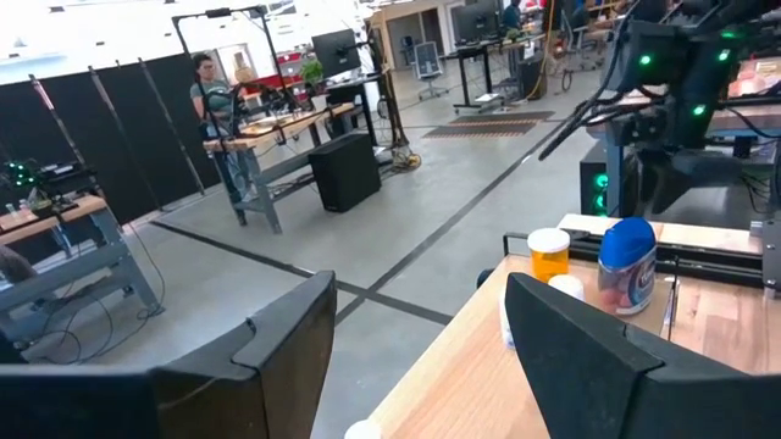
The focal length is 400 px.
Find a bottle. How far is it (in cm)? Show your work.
Location: (627, 250)
Opposite edges: (600, 264), (654, 267)
Span in pixels = √((654 - 600)² + (267 - 264)²) = 54 px
Actual span ≈ 5.1 cm
Distance from the camera = focal length · actual span / span in pixels = 400 · 5.1 / 54 = 37.8 cm
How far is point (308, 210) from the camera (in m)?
3.93
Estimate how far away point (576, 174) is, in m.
3.27
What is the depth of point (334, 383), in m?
1.79
